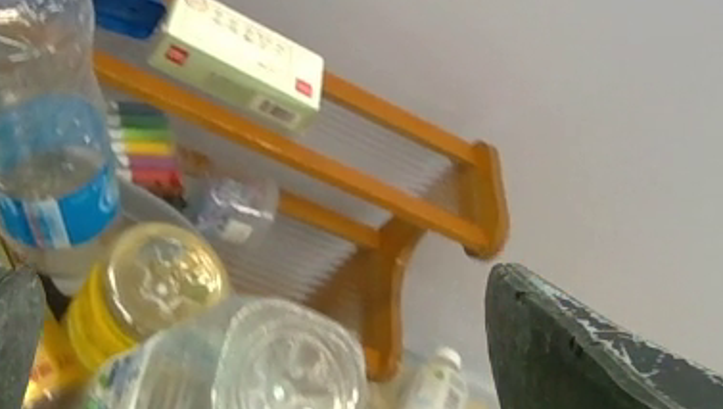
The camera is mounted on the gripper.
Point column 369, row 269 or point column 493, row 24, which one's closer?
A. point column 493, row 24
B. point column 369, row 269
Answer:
A. point column 493, row 24
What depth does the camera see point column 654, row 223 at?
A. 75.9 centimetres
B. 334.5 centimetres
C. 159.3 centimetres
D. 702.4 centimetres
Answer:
A. 75.9 centimetres
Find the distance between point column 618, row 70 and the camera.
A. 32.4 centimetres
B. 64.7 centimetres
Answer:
B. 64.7 centimetres
